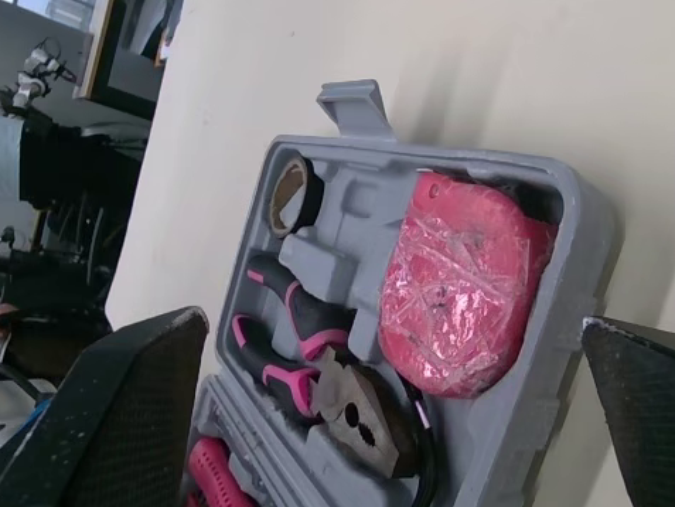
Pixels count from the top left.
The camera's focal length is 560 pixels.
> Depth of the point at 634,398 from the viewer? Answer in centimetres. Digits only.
8.1
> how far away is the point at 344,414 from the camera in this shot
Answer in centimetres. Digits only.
18.8
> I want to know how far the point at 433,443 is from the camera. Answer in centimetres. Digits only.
15.9
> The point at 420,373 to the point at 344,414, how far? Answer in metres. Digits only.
0.047
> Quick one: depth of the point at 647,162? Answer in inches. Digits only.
5.0
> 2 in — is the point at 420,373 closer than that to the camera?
No
